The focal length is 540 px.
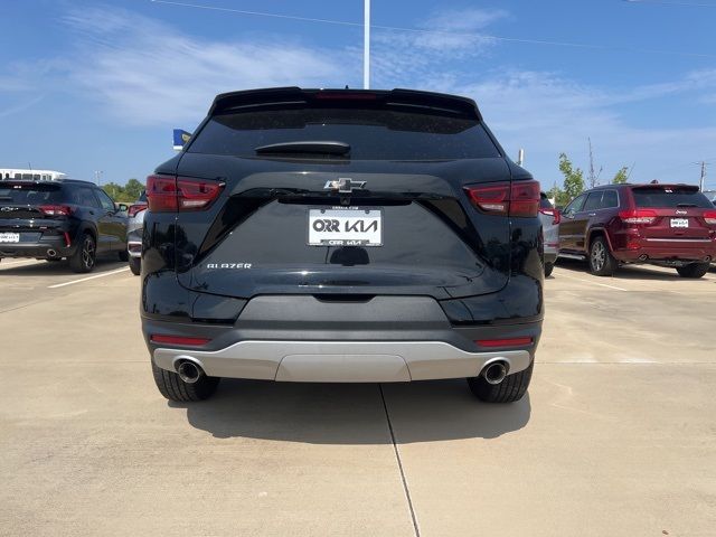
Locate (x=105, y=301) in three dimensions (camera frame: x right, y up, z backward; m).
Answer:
(-3.10, -0.41, -6.62)

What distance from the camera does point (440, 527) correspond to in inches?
80.8

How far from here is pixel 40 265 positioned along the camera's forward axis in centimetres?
1093

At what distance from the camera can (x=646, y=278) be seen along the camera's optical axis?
9930mm

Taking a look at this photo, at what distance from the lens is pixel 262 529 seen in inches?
79.7

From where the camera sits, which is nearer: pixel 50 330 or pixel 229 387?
pixel 229 387

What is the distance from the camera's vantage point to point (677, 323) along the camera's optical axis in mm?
5656

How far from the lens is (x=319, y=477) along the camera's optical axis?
2400 mm

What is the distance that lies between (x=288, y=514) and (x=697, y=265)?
10167 mm

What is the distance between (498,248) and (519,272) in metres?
0.17

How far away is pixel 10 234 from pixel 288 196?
27.3 ft

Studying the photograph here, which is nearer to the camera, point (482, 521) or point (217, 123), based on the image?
point (482, 521)

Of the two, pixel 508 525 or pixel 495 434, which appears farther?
pixel 495 434

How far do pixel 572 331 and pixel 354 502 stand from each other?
368cm

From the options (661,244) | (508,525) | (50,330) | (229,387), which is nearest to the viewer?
(508,525)

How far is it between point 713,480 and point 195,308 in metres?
2.45

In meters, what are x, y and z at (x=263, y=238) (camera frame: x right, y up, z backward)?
(-0.42, 0.13, -2.41)

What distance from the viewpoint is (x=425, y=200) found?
8.00 feet

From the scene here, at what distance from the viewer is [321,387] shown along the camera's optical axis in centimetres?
351

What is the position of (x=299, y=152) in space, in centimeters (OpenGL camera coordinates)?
(-27, 53, -246)

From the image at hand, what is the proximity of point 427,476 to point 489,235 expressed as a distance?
44.3 inches

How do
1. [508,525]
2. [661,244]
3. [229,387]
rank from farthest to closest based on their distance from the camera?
[661,244]
[229,387]
[508,525]

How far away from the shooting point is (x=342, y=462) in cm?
254
